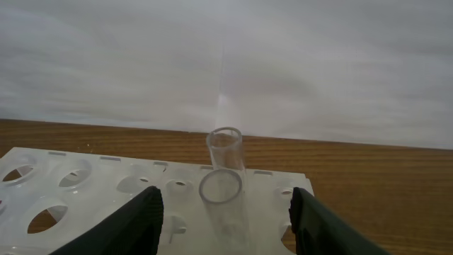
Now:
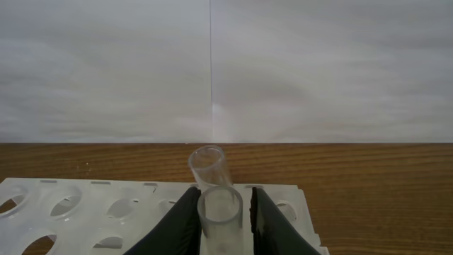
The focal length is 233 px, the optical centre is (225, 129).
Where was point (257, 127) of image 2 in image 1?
[261, 121]
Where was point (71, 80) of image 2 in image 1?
[78, 58]
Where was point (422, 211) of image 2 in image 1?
[415, 210]
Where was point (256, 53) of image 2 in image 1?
[268, 46]
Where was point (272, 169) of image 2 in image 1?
[273, 162]
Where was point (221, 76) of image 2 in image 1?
[231, 66]
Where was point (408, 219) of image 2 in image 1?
[401, 217]
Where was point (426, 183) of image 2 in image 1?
[419, 184]
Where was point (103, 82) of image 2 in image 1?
[111, 63]
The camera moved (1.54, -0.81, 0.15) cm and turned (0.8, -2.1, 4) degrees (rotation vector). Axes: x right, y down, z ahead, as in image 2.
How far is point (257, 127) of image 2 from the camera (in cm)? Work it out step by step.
In image 1: (261, 121)
Lens distortion: small
Without the rotation = (261, 121) rotated by (-0.8, 2.1, -4) degrees = (269, 121)
Parallax in x = 269 - 257 = 12 px
Pixels from centre = 269 - 225 = 44 px
Depth = (focal length · move right - pixels from centre · move ahead) / parallax = (233 · 1.54 - 44 · 0.15) / 12 = (358.82 - 6.6) / 12 = 352.22 / 12 = 29.4 cm
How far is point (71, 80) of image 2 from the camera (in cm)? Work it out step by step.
In image 1: (78, 58)
Lens distortion: small
Without the rotation = (78, 58) rotated by (-0.8, 2.1, -4) degrees = (86, 73)
Parallax in x = 86 - 71 = 15 px
Pixels from centre = 86 - 225 = -139 px
Depth = (focal length · move right - pixels from centre · move ahead) / parallax = (233 · 1.54 - (-139) · 0.15) / 15 = (358.82 - (-20.85)) / 15 = 379.67 / 15 = 25.3 cm
